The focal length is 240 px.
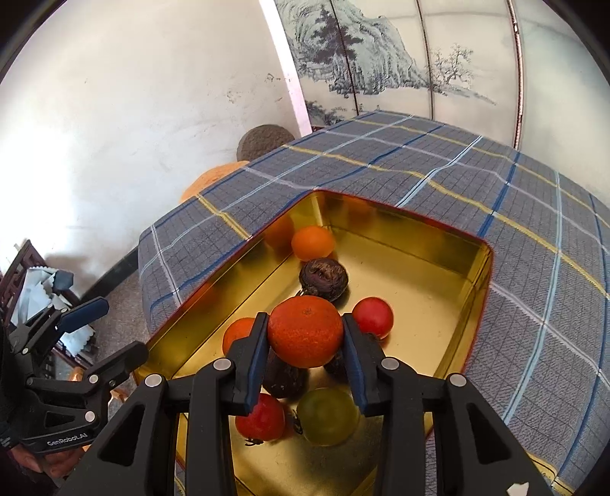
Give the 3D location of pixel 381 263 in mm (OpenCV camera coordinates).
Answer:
(71, 4, 205)

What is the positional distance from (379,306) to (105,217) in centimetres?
169.7

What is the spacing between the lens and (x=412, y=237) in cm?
18.6

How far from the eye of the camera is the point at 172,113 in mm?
1073

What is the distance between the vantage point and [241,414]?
2.37 inches

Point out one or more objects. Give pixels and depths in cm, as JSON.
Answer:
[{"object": "gold tray", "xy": [439, 263], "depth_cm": 18.2}]

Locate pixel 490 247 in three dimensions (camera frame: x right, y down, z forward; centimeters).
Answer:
(13.4, -0.8, 12.9)

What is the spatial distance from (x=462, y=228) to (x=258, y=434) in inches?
10.29

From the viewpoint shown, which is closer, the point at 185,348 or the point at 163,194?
the point at 185,348

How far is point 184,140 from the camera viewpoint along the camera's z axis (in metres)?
1.228

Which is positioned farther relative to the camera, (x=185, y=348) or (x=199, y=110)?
(x=199, y=110)

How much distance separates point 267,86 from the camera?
133.0cm

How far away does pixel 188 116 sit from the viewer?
1153 mm

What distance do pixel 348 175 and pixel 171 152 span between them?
4.556ft

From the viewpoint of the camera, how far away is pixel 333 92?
120.8cm

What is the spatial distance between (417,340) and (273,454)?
0.131m

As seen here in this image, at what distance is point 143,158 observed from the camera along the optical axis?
111.2 cm

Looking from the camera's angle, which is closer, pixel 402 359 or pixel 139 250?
pixel 402 359
